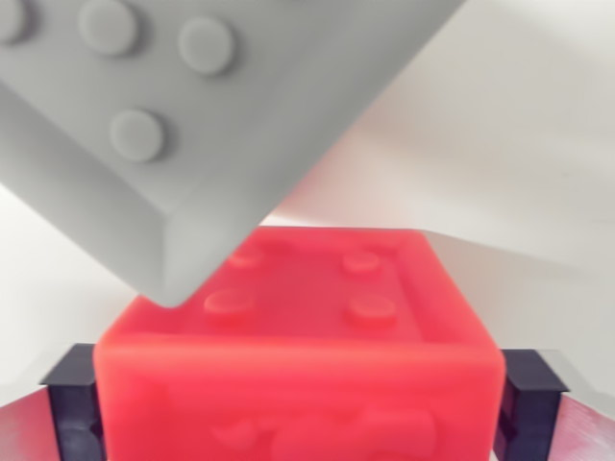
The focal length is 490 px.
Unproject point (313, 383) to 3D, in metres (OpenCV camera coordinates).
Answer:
(0.000, 0.021, 0.067)

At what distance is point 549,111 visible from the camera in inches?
4.19

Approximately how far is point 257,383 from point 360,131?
0.062m

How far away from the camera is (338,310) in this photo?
78 mm

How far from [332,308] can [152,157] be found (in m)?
0.037

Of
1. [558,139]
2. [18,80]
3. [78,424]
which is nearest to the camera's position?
[18,80]

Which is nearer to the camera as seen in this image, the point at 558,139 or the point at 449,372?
the point at 449,372

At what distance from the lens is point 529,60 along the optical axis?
0.103 m

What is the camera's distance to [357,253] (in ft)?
0.321

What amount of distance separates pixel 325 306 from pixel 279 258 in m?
0.022

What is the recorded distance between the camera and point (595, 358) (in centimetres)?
12.4

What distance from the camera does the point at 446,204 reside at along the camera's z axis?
112 millimetres

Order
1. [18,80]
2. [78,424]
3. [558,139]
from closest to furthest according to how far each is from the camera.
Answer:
1. [18,80]
2. [78,424]
3. [558,139]

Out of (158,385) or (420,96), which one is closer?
(158,385)

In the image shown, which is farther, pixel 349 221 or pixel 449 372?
pixel 349 221

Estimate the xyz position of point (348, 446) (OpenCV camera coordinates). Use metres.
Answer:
(0.005, 0.031, 0.071)

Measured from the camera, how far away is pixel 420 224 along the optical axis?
0.373ft

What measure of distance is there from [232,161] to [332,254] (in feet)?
0.149

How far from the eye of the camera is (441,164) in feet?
0.360

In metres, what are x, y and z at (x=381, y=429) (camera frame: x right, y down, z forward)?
(0.009, 0.028, 0.069)

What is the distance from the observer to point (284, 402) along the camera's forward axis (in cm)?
6.8

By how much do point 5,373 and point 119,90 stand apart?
101 mm

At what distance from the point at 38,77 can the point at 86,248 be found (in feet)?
0.068
